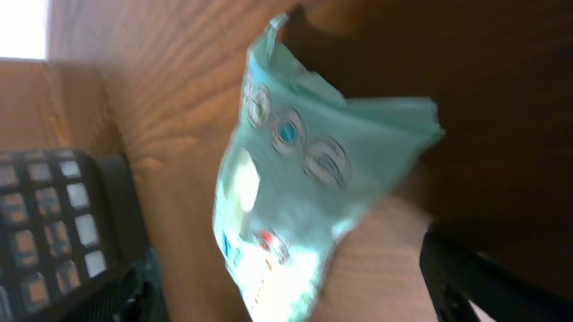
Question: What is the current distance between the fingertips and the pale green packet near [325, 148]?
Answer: About 4.3 centimetres.

